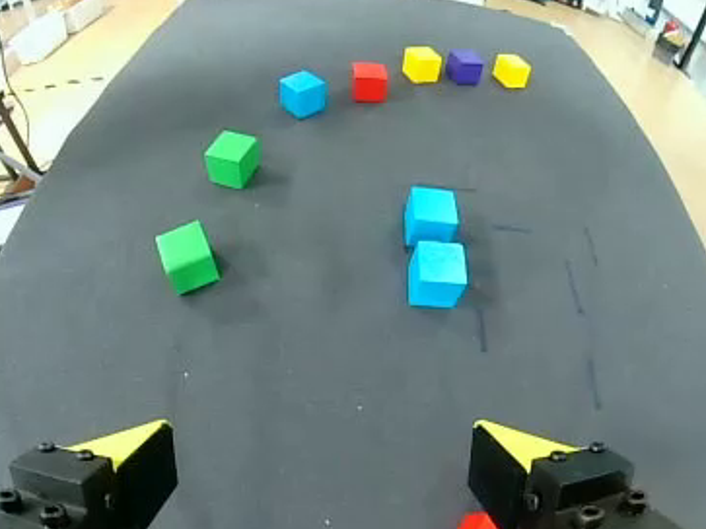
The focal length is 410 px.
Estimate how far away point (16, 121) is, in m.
1.576
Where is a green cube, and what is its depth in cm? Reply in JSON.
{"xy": [183, 249], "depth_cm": 23.7}
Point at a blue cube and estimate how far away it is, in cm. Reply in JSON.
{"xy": [438, 263], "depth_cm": 24.1}
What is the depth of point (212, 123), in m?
0.348
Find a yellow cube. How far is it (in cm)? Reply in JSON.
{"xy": [512, 72], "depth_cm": 39.9}
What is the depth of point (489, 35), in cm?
49.9
